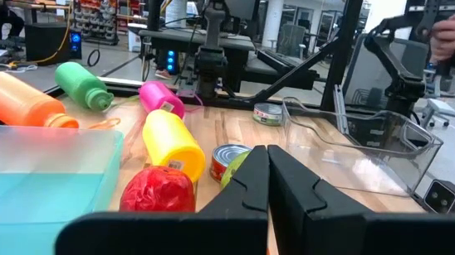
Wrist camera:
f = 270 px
Operator: If the photo were mistakenly rotated 180 degrees and then flipped top-to-bottom, which side of centre would the apple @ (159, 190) be on, left or right?
Options: left | right
Robot: right
Operator: To drag the apple toward the centre of the photo, which way should it be pulled, right or left?
Options: left | right
Robot: right
